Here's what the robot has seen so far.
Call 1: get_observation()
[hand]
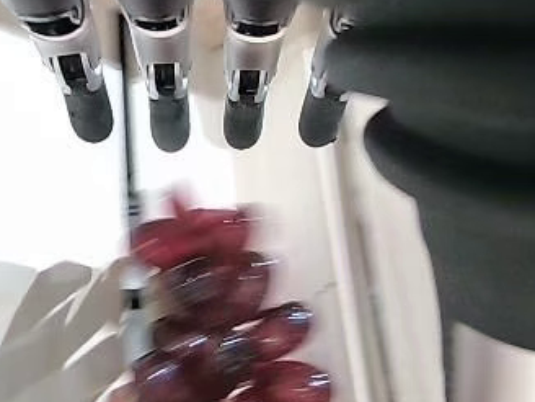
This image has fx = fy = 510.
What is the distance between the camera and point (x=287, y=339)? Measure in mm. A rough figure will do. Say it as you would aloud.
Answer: One hundred seventy-six millimetres
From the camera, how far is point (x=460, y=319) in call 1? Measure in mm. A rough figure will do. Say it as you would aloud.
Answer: Seventy-two millimetres
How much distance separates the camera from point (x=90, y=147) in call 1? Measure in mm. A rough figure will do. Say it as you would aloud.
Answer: Two hundred thirteen millimetres
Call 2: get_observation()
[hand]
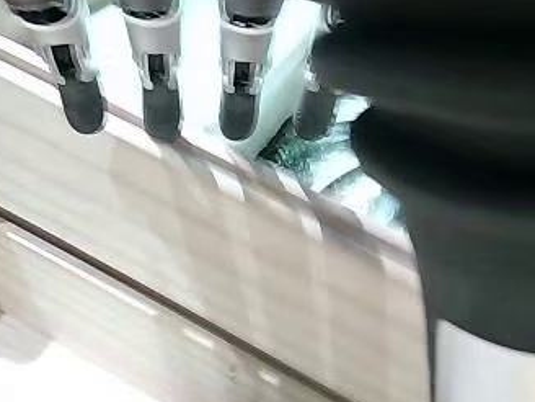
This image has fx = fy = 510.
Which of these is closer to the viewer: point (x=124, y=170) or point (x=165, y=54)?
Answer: Point (x=165, y=54)
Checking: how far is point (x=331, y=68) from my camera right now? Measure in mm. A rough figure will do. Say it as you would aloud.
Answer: Sixty-six millimetres
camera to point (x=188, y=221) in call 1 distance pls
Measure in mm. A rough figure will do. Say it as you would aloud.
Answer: One hundred eighty-nine millimetres
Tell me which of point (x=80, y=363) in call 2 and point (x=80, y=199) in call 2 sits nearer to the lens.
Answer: Point (x=80, y=199) in call 2
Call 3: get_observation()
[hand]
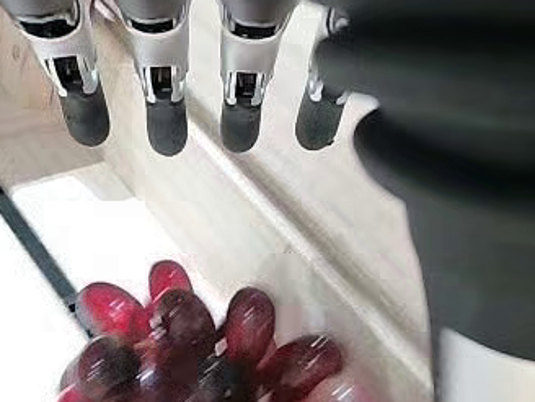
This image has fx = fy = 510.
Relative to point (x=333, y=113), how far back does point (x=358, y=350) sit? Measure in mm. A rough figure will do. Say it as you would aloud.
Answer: Forty-four millimetres
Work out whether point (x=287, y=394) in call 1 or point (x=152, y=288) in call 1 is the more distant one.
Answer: Point (x=152, y=288) in call 1
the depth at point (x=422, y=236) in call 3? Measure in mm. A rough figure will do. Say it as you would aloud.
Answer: Sixty-six millimetres
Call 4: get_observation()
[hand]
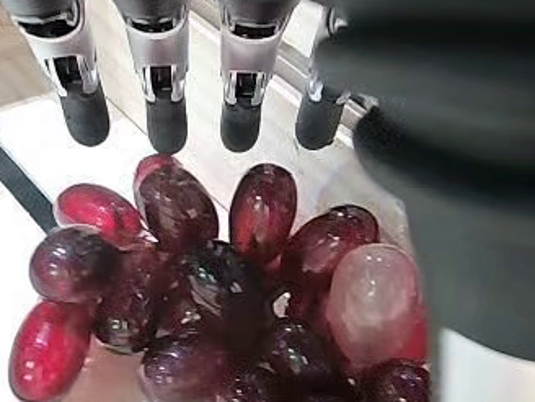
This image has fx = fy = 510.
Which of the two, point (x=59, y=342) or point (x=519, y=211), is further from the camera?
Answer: Point (x=59, y=342)
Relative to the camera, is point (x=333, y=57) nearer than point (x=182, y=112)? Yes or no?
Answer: Yes
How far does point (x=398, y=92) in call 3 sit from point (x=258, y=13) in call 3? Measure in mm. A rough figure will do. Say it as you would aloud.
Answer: Seventy-seven millimetres
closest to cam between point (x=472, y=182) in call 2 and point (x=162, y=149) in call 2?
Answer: Point (x=472, y=182) in call 2
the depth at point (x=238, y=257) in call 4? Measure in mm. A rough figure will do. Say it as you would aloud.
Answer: One hundred forty-five millimetres
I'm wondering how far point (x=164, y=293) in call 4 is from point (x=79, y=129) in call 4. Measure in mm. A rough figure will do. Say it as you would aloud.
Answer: Fifty-three millimetres
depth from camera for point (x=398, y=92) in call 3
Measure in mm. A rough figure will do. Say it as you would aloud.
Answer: Sixty millimetres
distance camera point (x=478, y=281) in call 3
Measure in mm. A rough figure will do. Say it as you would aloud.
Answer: Sixty-five millimetres
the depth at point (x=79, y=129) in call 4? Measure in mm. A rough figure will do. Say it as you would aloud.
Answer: One hundred forty-four millimetres
